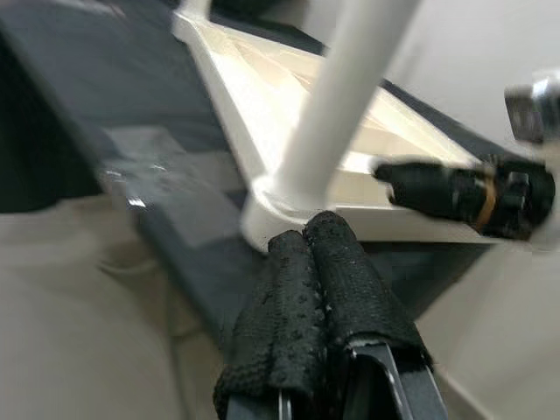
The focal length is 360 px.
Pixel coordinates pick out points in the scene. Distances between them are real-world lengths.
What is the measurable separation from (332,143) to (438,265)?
0.170m

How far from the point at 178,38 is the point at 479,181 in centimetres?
46.2

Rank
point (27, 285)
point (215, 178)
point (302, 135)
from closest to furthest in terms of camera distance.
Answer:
point (302, 135), point (215, 178), point (27, 285)

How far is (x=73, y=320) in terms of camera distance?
82.2 cm

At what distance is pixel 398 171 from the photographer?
248 mm

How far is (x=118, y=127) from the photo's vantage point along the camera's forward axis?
0.292 meters

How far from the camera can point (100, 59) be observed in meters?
0.378

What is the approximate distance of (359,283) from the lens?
6.4 cm

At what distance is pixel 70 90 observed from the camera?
313mm

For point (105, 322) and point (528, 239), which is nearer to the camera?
point (528, 239)

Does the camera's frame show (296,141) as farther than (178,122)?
No

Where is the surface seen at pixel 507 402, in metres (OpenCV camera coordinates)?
(0.596, 0.505, 0.943)

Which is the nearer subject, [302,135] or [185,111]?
[302,135]

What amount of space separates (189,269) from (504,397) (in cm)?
108.1

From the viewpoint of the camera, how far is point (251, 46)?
516mm

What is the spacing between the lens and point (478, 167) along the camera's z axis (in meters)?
0.255

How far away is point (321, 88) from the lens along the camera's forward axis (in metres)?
0.197

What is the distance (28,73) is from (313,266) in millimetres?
379

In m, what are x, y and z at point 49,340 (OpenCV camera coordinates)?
(-0.519, 0.287, 0.792)

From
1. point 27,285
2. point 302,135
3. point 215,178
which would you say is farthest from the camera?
point 27,285

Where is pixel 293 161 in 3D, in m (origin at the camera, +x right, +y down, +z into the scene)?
(0.007, -0.030, 0.216)

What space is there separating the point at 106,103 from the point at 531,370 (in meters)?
1.066
